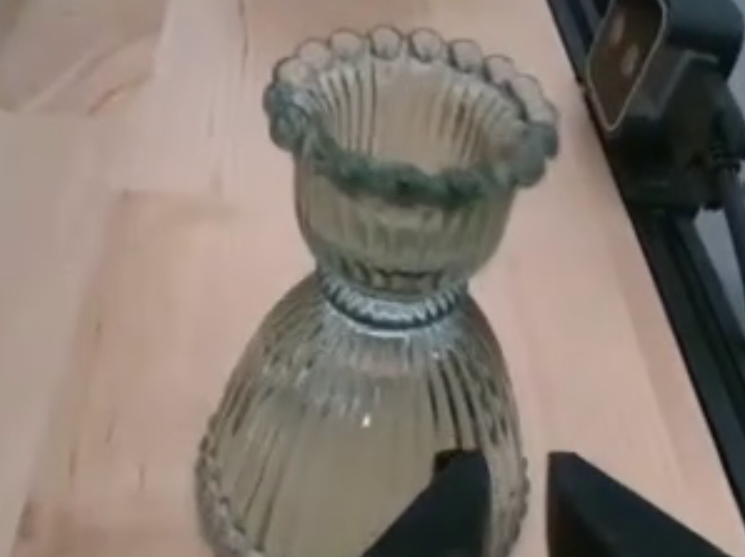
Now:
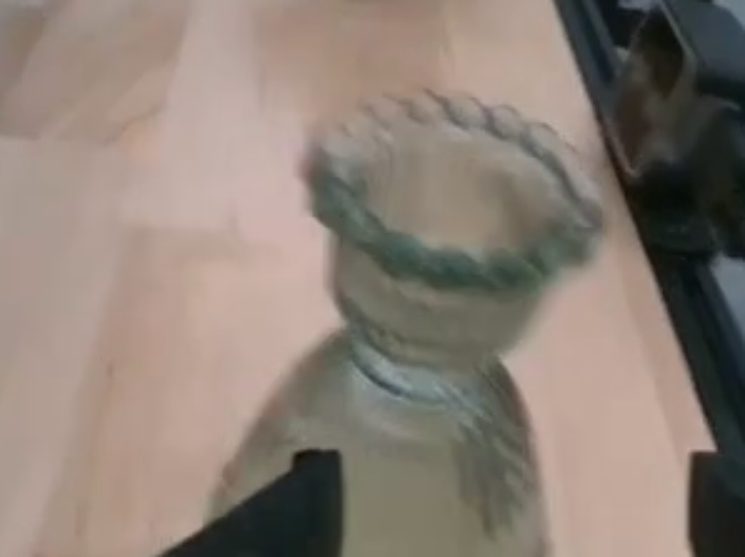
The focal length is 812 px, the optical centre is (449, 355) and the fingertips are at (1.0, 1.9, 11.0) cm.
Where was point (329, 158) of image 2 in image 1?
[286, 86]
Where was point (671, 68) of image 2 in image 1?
[651, 27]
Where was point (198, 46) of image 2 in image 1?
[180, 16]
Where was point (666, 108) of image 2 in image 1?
[644, 65]
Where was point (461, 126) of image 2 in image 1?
[420, 58]
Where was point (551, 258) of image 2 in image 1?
[506, 175]
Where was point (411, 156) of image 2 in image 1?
[369, 84]
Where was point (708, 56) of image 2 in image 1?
[682, 8]
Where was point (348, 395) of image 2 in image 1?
[321, 333]
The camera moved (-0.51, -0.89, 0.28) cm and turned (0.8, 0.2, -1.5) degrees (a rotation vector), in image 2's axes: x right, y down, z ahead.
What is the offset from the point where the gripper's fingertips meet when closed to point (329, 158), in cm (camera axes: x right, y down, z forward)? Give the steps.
Match in image 1: (286, 86)
Lens distortion: small
With the camera's turn undone = (286, 86) rotated by (-0.8, -0.2, 1.5) degrees = (291, 94)
Parallax in y = 94 - 158 = -64 px
Pixels from centre = 94 - 355 = -261 px
Depth = (focal length · move down - pixels from centre · move ahead) / parallax = (812 · (-0.89) - (-261) · 0.28) / (-64) = (-722.68 - (-73.08)) / (-64) = -649.6 / (-64) = 10.2 cm
Right of the camera = (x - centre x) · depth / focal length = (329 - 449) · 10.2 / 812 = -1.5 cm
Down from the camera = (y - centre y) · depth / focal length = (158 - 355) · 10.2 / 812 = -2.5 cm
From the fingertips = (right, down, depth) - fingertips = (-1.5, -2.5, 10.2) - (1.0, 1.9, 11.0) = (-2.5, -4.4, -0.8) cm
Between the fingers? no
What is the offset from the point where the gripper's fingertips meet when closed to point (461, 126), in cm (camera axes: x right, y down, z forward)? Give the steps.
Match in image 1: (420, 58)
Lens distortion: small
With the camera's turn undone = (420, 58) rotated by (-0.8, -0.2, 1.5) degrees = (425, 70)
Parallax in y = 70 - 126 = -56 px
Pixels from centre = 70 - 355 = -285 px
Depth = (focal length · move down - pixels from centre · move ahead) / parallax = (812 · (-0.89) - (-285) · 0.28) / (-56) = (-722.68 - (-79.8)) / (-56) = -642.88 / (-56) = 11.5 cm
Right of the camera = (x - centre x) · depth / focal length = (461 - 449) · 11.5 / 812 = 0.2 cm
Down from the camera = (y - centre y) · depth / focal length = (126 - 355) · 11.5 / 812 = -3.2 cm
From the fingertips = (right, down, depth) - fingertips = (0.2, -3.2, 11.5) - (1.0, 1.9, 11.0) = (-0.8, -5.1, 0.5) cm
Between the fingers? no
